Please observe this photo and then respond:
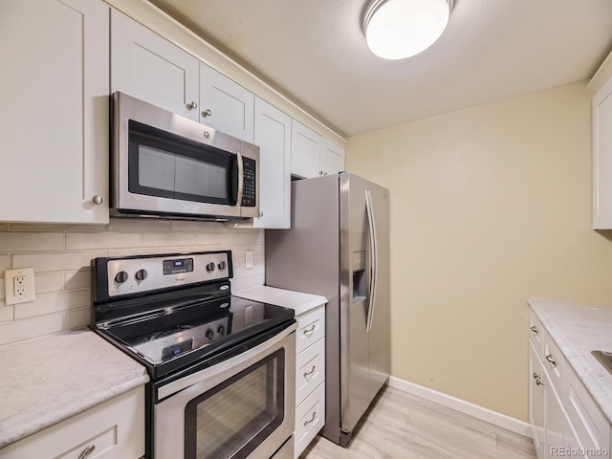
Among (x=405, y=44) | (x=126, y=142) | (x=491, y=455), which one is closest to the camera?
(x=126, y=142)

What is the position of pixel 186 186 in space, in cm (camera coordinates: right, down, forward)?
(-55, -20, 121)

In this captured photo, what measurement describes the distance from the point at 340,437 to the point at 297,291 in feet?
3.20

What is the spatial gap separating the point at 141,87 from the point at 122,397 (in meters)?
1.13

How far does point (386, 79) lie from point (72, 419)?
2.11 metres

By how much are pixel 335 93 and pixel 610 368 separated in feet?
6.37

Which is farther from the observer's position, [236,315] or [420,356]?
[420,356]

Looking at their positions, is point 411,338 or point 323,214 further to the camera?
point 411,338

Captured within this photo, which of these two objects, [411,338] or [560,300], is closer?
[560,300]

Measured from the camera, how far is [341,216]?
1708mm

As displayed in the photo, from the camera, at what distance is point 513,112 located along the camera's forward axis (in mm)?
1890

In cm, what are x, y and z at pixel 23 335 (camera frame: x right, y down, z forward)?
(-110, 41, 101)

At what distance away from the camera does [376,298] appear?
81.4 inches

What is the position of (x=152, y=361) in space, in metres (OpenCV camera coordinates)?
(-0.49, 0.42, 0.83)

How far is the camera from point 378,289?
6.90 feet

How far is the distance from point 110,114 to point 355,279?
1.64 m

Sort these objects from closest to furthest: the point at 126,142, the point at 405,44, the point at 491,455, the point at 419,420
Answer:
the point at 126,142
the point at 405,44
the point at 491,455
the point at 419,420

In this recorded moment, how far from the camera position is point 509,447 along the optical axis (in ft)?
5.60

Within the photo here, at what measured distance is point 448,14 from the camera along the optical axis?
43.3 inches

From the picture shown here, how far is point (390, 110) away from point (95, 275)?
7.26 feet

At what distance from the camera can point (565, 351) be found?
1.03 meters

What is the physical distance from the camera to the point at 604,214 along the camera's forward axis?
4.82ft

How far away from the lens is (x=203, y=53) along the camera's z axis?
130cm
